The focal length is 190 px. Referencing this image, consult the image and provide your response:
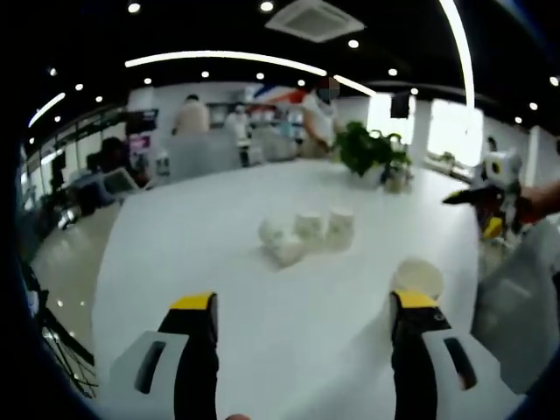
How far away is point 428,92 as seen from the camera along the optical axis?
10.965 ft

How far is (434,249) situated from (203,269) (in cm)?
55.1

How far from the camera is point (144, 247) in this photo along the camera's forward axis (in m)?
0.354

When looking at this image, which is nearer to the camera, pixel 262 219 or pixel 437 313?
pixel 437 313

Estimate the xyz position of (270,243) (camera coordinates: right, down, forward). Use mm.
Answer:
(-53, 54, 351)

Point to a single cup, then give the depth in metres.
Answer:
(417, 278), 0.189 metres

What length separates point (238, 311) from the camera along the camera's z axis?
24.7 cm

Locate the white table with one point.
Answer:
[192,236]

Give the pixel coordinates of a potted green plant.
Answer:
(372,150)

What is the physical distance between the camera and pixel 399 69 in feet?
10.033

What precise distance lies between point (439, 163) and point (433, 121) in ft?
6.648

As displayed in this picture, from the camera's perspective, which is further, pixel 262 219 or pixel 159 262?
pixel 262 219

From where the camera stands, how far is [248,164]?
2.624m

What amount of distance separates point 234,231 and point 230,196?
0.257 meters

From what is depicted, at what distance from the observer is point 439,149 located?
365.1 cm

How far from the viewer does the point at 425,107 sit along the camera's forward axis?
359.7 centimetres

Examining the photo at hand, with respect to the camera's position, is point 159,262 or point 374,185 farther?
point 374,185

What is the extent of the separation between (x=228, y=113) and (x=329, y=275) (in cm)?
509.7

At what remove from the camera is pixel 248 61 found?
3.582 metres

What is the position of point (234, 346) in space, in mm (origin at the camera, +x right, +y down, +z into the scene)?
(-87, 176, 193)
